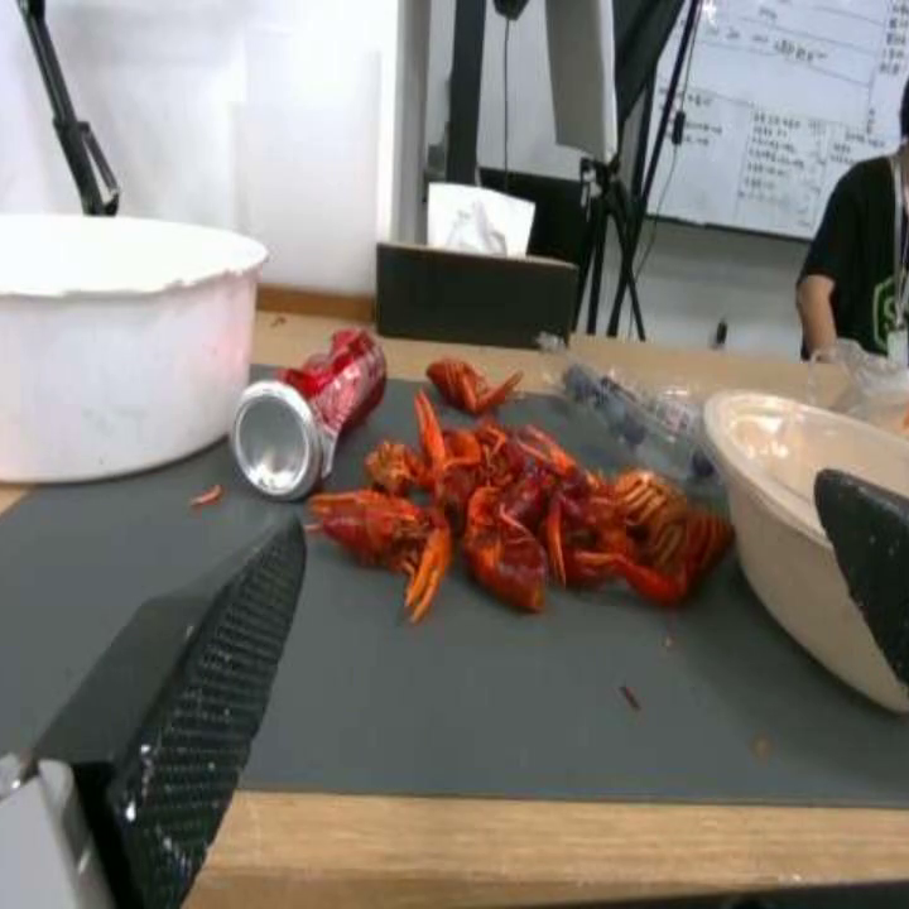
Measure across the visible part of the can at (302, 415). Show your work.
Physical span ≈ 13.0 cm
Edge pixels: (244, 474), (376, 342)
Span in the image = √((376 − 244)² + (474 − 342)²) = 187 px
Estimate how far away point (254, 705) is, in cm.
9.7
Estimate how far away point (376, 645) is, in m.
0.275
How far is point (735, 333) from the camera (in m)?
2.892
